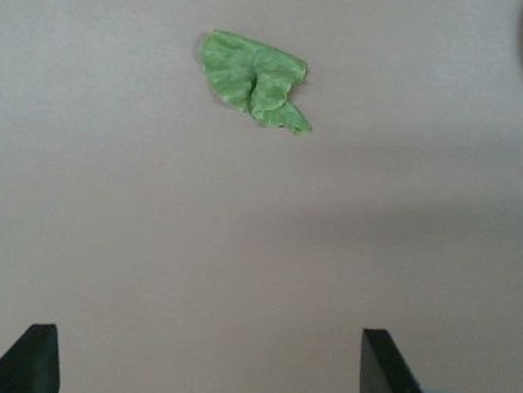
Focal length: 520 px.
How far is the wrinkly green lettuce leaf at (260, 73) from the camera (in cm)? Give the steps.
True span ~ 7.5 cm
Endpoints: (247, 111), (270, 46)
Span in pixels = sqrt((270 - 247)**2 + (111 - 46)**2) = 69 px
Distance from the camera = focal length * true span / span in pixels = 520 * 7.5 / 69 = 56.5 cm
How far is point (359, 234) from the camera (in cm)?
59.6
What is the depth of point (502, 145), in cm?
58.6
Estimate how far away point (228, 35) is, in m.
0.56
